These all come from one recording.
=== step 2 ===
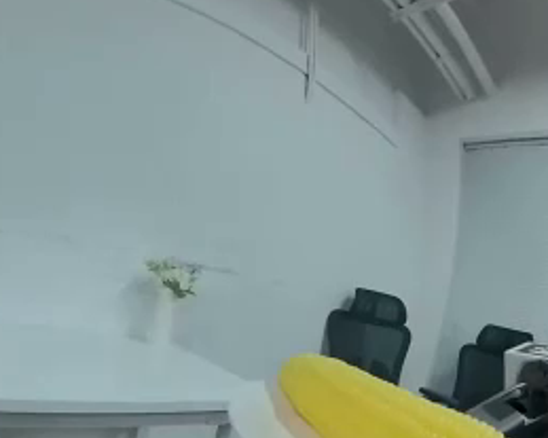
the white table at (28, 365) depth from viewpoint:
0.47 m
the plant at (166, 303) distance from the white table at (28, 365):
0.58 m
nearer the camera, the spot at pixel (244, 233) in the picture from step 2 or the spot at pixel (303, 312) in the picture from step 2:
the spot at pixel (244, 233) in the picture from step 2
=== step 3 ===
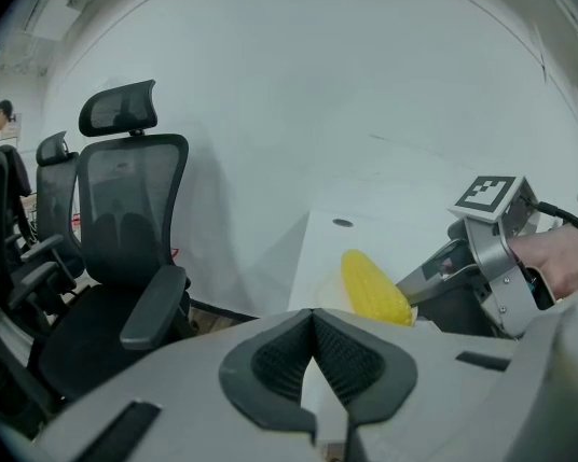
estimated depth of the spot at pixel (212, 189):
0.70 m
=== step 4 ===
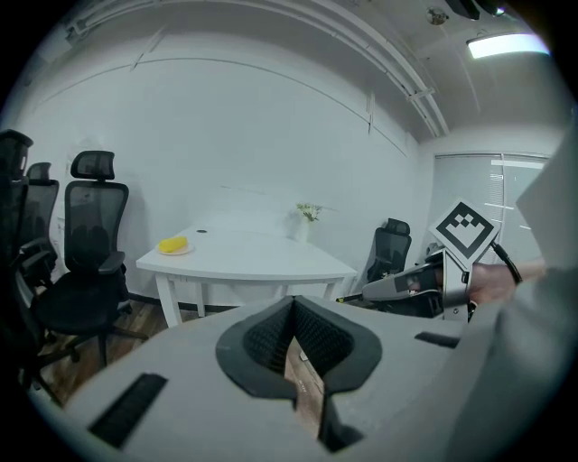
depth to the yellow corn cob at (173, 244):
0.44 m
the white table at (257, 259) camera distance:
0.57 m
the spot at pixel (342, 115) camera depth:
1.10 m
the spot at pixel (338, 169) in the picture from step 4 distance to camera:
1.21 m
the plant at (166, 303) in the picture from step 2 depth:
1.04 m
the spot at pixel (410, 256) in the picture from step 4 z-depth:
1.93 m
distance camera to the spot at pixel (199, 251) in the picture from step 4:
0.52 m
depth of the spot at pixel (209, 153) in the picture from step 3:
0.65 m
